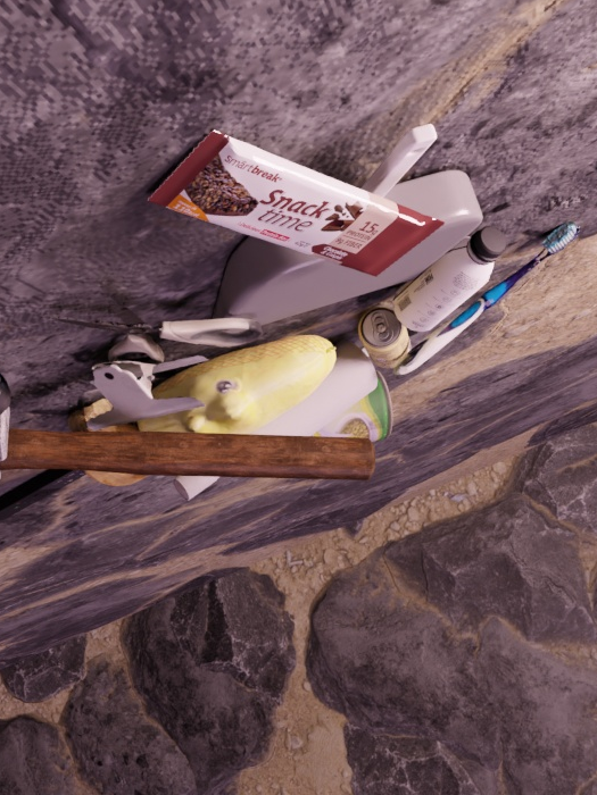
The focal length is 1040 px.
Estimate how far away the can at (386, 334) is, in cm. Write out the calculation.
Edges: (364, 313), (401, 363)
Actual size across the view ≈ 5.3 cm
Apparent size = √((401 - 364)² + (363 - 313)²) = 62 px
Depth = focal length × actual size / apparent size = 1040 × 5.3 / 62 = 88.9 cm
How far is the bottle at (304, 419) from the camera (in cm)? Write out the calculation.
Edges: (186, 500), (365, 353)
Actual size across the view ≈ 19.4 cm
Apparent size = √((365 - 186)² + (500 - 353)²) = 232 px
Depth = focal length × actual size / apparent size = 1040 × 19.4 / 232 = 87.0 cm
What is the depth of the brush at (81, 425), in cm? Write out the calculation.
Edges: (96, 400), (125, 486)
Actual size across the view ≈ 7.7 cm
Apparent size = √((125 - 96)² + (486 - 400)²) = 91 px
Depth = focal length × actual size / apparent size = 1040 × 7.7 / 91 = 88.0 cm
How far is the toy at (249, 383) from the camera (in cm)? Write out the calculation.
Edges: (138, 423), (333, 367)
Actual size across the view ≈ 15.8 cm
Apparent size = √((333 - 138)² + (423 - 367)²) = 203 px
Depth = focal length × actual size / apparent size = 1040 × 15.8 / 203 = 80.9 cm
